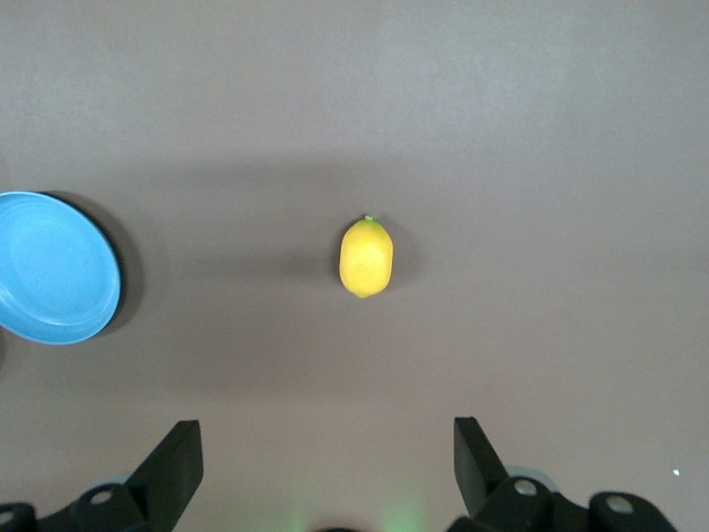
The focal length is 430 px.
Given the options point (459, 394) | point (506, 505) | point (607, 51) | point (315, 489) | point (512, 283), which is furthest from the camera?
point (315, 489)

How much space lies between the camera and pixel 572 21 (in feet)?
1.42

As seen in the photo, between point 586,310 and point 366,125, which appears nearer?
point 366,125

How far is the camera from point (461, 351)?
560 millimetres

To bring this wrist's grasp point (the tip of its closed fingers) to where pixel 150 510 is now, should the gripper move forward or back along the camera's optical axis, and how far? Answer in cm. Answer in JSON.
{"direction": "back", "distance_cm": 5.1}

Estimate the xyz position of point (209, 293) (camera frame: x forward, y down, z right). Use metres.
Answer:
(0.550, 0.033, -0.189)

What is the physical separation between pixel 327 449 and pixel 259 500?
0.15m

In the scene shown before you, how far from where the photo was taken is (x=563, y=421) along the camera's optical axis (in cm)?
58.7

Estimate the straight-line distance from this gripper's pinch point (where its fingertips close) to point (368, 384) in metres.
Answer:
0.43

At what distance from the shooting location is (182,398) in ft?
1.99

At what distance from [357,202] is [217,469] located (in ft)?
1.50

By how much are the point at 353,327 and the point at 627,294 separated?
13.45 inches

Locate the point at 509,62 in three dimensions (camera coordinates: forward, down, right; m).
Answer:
(0.448, -0.216, 0.160)

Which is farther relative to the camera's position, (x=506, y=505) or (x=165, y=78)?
(x=165, y=78)

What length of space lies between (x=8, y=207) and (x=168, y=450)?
21.37 inches

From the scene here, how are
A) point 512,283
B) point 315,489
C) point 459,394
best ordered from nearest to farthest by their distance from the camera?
point 512,283 → point 459,394 → point 315,489

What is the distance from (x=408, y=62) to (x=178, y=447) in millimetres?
437

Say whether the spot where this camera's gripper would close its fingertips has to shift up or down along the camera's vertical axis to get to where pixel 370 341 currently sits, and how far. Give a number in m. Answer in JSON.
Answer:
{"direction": "down", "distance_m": 0.037}

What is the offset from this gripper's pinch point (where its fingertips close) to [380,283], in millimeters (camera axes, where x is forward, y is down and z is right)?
(311, -43, 37)

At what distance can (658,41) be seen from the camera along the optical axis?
435 mm

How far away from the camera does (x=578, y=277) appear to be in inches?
20.46

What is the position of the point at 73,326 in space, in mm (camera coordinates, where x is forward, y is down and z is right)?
(556, 77, -371)

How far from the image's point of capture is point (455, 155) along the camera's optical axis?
0.48 metres

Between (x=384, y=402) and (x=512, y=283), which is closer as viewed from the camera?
(x=512, y=283)

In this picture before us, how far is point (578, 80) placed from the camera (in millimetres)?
450

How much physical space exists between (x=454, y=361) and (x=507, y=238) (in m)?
0.18

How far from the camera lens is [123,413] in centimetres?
61.9
